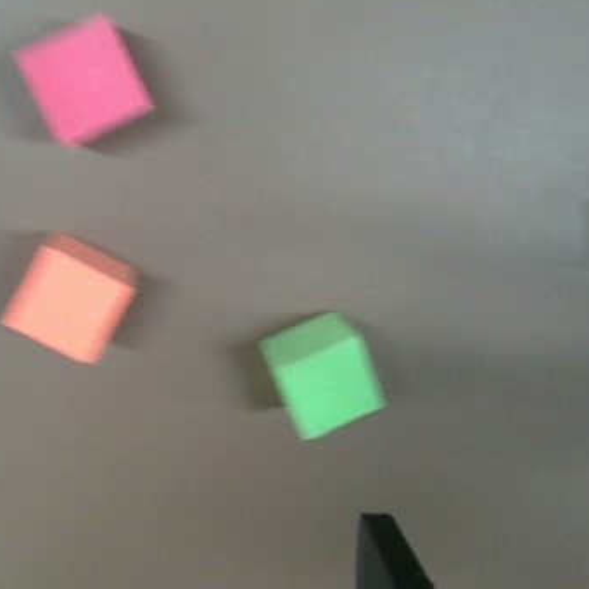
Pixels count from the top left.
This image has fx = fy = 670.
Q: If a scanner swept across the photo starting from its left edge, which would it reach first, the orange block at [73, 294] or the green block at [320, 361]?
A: the orange block
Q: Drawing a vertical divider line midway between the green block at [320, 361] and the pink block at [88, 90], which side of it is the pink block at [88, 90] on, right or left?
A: left
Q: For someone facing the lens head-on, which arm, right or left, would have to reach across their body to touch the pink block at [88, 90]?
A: left
